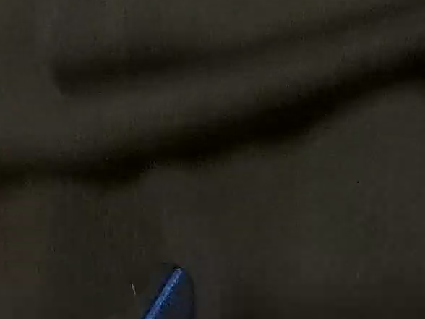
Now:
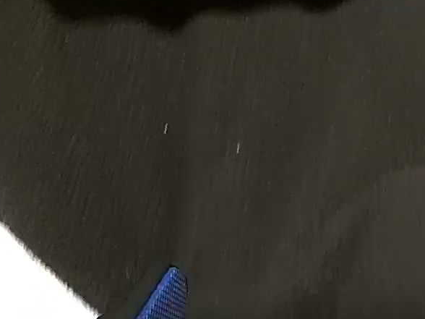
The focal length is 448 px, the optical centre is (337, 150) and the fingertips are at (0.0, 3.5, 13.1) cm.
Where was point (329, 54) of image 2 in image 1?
[296, 204]
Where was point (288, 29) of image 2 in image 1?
[250, 179]
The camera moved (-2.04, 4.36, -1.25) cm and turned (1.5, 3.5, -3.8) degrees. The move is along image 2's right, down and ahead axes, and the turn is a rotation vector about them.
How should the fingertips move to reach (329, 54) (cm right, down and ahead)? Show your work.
Match in image 1: (296, 204)
Lens distortion: small
Corrected for the turn = (296, 204) rotated by (-1.5, -3.5, 3.8) degrees = (264, 213)
Disparity in y = 213 - 54 = 159 px
Pixels from centre = 213 - 150 = 63 px
Depth = (focal length · move down - pixels from centre · move ahead) / disparity = (448 · 4.36 - 63 · (-1.25)) / 159 = (1953.28 - (-78.75)) / 159 = 2032.03 / 159 = 12.8 cm
Right of the camera = (x - centre x) · depth / focal length = (329 - 337) · 12.8 / 448 = -0.2 cm
Down from the camera = (y - centre y) · depth / focal length = (54 - 150) · 12.8 / 448 = -2.7 cm
From the fingertips = (right, down, depth) - fingertips = (-0.2, -2.7, 12.8) - (0.0, 3.5, 13.1) = (-0.2, -6.2, -0.3) cm
Is that point where the fingertips would close? no
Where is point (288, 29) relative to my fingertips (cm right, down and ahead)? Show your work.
Match in image 1: (250, 179)
Lens distortion: small
Corrected for the turn = (250, 179) rotated by (-1.5, -3.5, 3.8) degrees = (219, 184)
Disparity in y = 184 - 29 = 155 px
Pixels from centre = 184 - 150 = 34 px
Depth = (focal length · move down - pixels from centre · move ahead) / disparity = (448 · 4.36 - 34 · (-1.25)) / 155 = (1953.28 - (-42.5)) / 155 = 1995.78 / 155 = 12.9 cm
Right of the camera ≈ -1.5 cm
Down from the camera ≈ -3.6 cm
From the fingertips = (right, down, depth) - fingertips = (-1.5, -3.6, 12.9) - (0.0, 3.5, 13.1) = (-1.5, -7.1, -0.2) cm
Is that point where the fingertips would close? no
